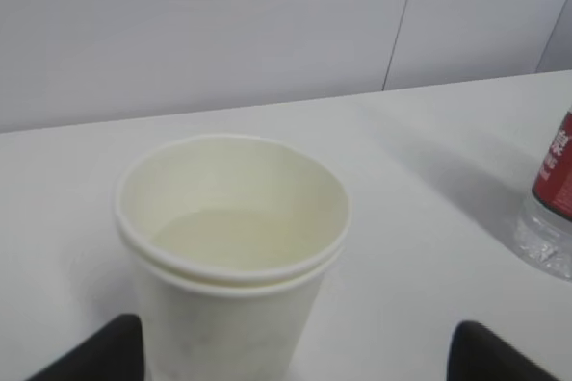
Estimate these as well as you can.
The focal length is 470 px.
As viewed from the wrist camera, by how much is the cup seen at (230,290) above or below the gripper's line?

1.3 cm up

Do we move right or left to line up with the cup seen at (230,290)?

left

